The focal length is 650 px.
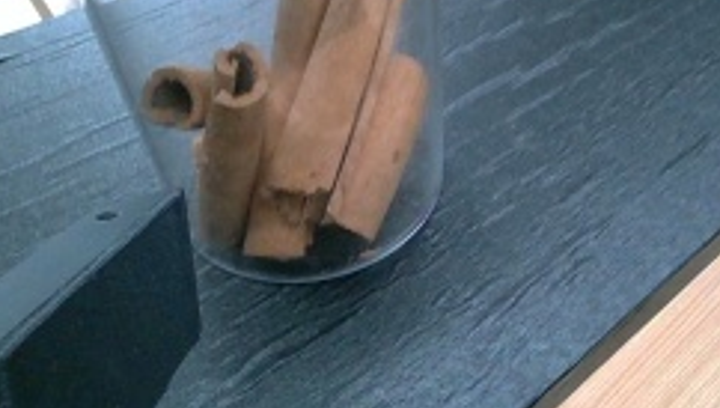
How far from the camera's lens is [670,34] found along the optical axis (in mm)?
189

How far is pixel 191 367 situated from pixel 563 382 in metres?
0.073

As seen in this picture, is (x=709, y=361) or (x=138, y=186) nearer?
(x=138, y=186)

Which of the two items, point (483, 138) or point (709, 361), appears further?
point (709, 361)

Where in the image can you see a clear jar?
[266, 93]

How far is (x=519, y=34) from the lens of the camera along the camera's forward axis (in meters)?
0.197

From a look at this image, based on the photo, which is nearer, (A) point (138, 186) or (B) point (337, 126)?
(B) point (337, 126)

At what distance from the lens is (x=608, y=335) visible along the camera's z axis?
0.126 m

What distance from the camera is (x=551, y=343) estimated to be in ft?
0.409

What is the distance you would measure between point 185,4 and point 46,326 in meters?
0.060

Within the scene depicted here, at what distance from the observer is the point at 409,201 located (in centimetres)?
14.1

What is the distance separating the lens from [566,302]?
131mm

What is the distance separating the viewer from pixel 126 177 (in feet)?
0.576

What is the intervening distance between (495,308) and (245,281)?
2.15 inches

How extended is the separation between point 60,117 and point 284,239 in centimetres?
9.7

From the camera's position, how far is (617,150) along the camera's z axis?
0.158 m

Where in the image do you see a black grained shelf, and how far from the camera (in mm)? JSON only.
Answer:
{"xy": [650, 49], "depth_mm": 185}

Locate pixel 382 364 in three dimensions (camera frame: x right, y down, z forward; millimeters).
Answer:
(5, 31, 128)

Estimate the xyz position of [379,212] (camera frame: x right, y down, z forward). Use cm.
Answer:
(0.5, 0.2, 13.6)
